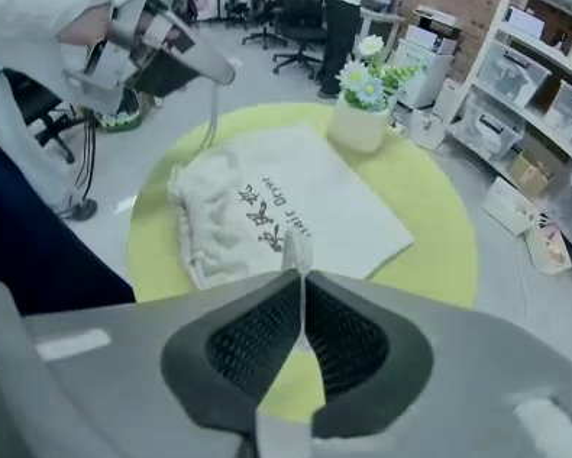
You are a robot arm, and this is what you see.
the depth at the gathered bag at (259, 215)? -> Depth: 27.2 cm.
From the camera, how far is the spot at (501, 205)? -> Looks like 101.6 cm.
Next, the distance between the round yellow-green table at (427, 200) and the spot at (213, 199). -> Roughly 31.3 cm.
how far is it the spot at (200, 250) to the spot at (459, 192) -> I'd say 156.0 cm.
Say how much deeper the spot at (459, 192) sits than the round yellow-green table at (427, 200). -> The spot at (459, 192) is 88.3 cm farther back.
Could you estimate how far the spot at (207, 93) is from the camera? -> It's 156.5 cm away.
For this image, determine the depth of the spot at (213, 199). -> Somewhere near 27.4 cm.
Tell me the distance from the camera to the spot at (228, 277). -> The depth is 22.8 cm.
